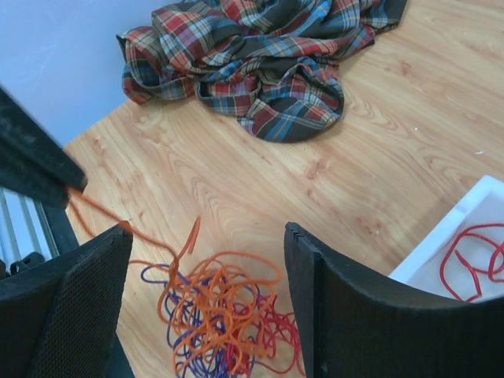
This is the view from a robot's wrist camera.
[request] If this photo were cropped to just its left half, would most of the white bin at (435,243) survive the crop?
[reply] no
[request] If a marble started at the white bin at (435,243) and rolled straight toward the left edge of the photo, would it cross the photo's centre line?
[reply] yes
